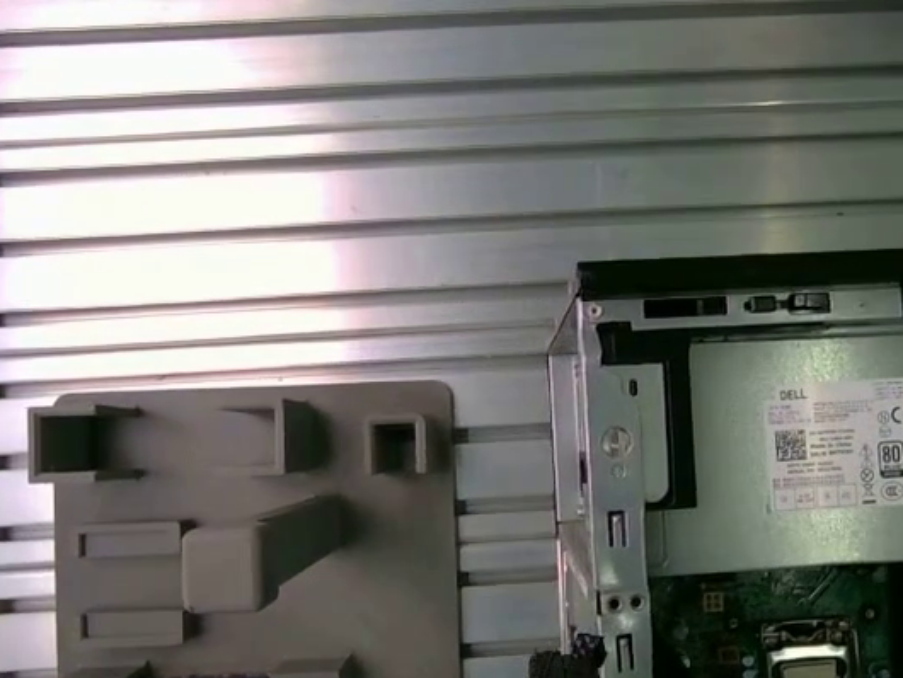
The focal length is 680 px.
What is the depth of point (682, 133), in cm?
38.4
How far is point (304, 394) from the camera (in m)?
0.371
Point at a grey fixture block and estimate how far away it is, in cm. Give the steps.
Position in the image: (237, 566)
Endpoints: (253, 520), (274, 601)
Apparent size = √((274 − 253)² + (601 − 520)²) = 84 px
Real size ≈ 3.0 cm
Depth = focal length × real size / apparent size = 680 × 3.0 / 84 = 24.3 cm
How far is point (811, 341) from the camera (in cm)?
22.2
